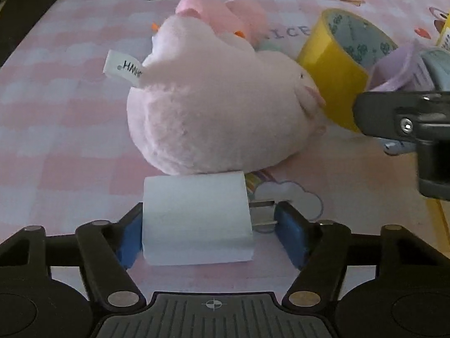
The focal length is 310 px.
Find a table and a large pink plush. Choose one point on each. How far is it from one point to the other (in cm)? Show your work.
Table: at (56, 113), depth ≈ 21.5 cm
Large pink plush: at (214, 105), depth ≈ 13.5 cm
Offset across the image ≈ 12.1 cm
Depth offset = 21.5 - 13.5 = 8.0 cm
Total distance = √(offset across the image² + depth offset²) = √(12.1² + 8.0²) = 14.5 cm
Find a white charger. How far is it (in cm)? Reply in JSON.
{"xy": [196, 216], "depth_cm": 12.8}
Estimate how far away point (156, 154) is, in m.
0.148
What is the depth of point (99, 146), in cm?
19.6
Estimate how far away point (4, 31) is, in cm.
28.6
